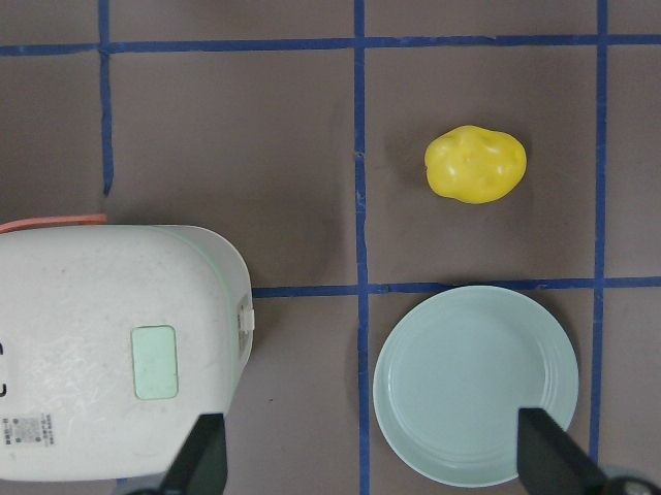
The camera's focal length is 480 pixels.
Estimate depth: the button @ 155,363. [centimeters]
Estimated at 29.0 centimeters.
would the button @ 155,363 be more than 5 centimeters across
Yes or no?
No.
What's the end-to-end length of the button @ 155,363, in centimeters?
around 4.5 centimeters
